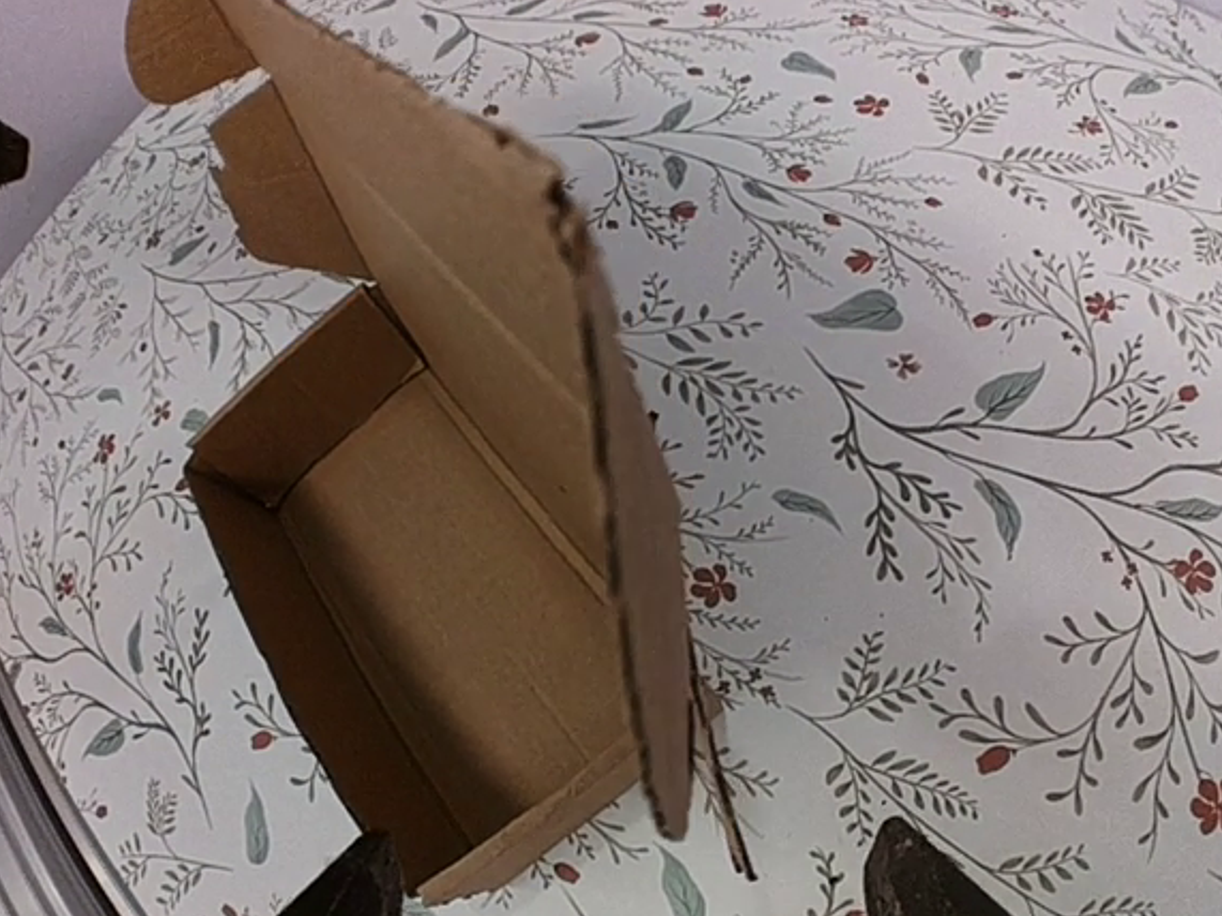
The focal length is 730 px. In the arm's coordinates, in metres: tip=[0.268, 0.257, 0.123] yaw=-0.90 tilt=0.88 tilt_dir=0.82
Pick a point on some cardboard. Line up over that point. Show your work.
Cardboard: pixel (437, 499)
Spot straight below the gripper: (703, 834)
Error right in the image ≈ -0.090 m
Error up in the image ≈ 0.116 m
Image right, in the arm's axes = (cos(yaw), sin(yaw)) = (cos(-0.90), sin(-0.90)) = (0.622, -0.783)
Image up, in the arm's axes = (-sin(yaw), cos(yaw)) = (0.783, 0.622)
Move = error right × image right + error up × image up = -0.090 × (0.622, -0.783) + 0.116 × (0.783, 0.622) = (0.035, 0.143) m
New position = tip + move = (0.268, 0.257) + (0.035, 0.143) = (0.303, 0.400) m
Distance to move = √(0.035² + 0.143²) = 0.147 m
Lined up to begin with (within 0.02 m)? 0.147 ≥ 0.02, so no
